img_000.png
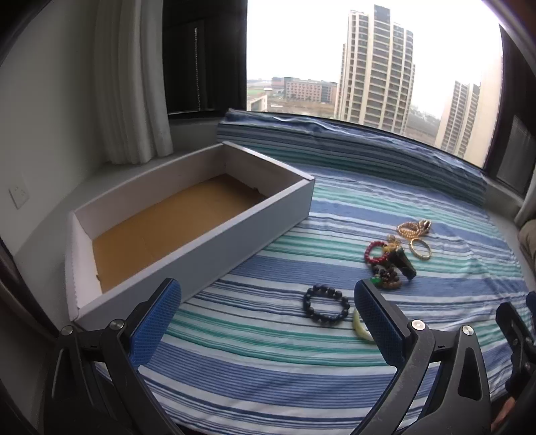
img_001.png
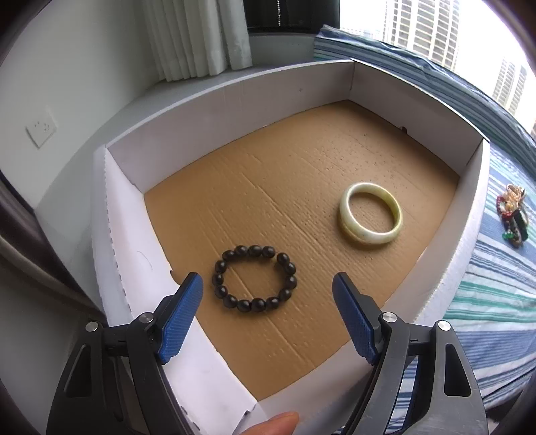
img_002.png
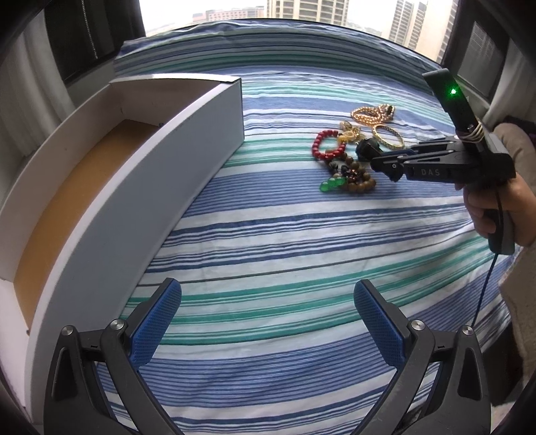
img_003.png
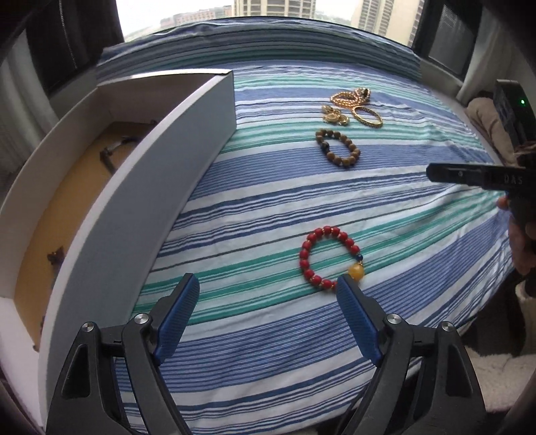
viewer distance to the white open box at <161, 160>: 16.0 cm.
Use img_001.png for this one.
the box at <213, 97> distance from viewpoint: 22.2 cm.
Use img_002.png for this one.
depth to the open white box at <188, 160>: 19.1 cm.
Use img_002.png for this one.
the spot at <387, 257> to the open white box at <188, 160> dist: 23.8 cm.
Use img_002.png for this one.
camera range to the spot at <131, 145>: 28.4 cm.
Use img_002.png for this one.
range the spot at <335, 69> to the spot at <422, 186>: 45.0 cm.
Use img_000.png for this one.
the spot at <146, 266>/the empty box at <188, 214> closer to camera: The spot at <146, 266>.
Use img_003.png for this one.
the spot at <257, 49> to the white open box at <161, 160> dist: 53.5 cm.
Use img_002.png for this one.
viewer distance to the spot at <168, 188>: 18.1 cm.
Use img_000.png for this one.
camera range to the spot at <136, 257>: 36.3 cm.
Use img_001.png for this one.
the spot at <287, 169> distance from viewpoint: 26.2 cm.
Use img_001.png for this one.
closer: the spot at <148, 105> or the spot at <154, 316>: The spot at <154, 316>.
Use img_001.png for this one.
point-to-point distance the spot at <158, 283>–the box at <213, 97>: 22.2 cm.
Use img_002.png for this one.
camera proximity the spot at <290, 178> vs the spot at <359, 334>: The spot at <359, 334>.
